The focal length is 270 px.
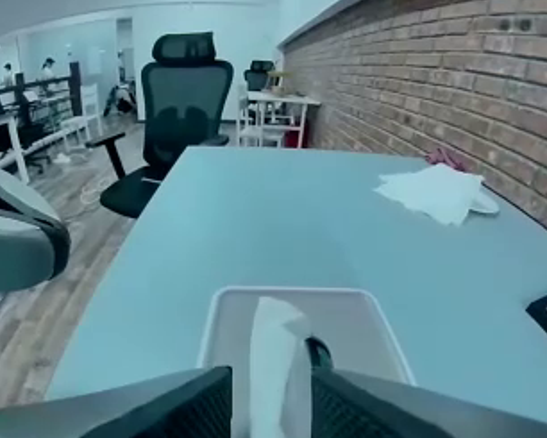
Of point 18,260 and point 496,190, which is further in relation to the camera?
point 496,190

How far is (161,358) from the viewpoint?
0.187m

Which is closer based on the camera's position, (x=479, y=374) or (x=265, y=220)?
(x=479, y=374)

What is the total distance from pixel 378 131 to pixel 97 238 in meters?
1.743

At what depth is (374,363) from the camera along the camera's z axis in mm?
141

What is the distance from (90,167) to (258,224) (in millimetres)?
3097

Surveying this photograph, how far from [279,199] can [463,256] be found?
0.298 m

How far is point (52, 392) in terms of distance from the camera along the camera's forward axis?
14.5 cm

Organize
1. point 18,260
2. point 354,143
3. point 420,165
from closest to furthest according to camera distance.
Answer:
point 18,260 < point 420,165 < point 354,143

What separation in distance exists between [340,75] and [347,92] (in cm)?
21.4

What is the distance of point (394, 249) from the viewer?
0.344 metres

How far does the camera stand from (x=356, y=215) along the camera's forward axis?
0.423 meters

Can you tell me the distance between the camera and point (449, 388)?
0.171 m

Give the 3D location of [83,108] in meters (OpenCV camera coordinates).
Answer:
(-2.473, -1.486, 2.986)

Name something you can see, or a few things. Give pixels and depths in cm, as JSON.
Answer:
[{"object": "rectangular white tissue box", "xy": [231, 313], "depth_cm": 17.5}]

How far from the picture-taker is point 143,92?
133.8 centimetres

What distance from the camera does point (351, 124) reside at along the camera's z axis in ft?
5.209

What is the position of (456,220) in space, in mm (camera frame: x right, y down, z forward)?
(326, 0, 429)
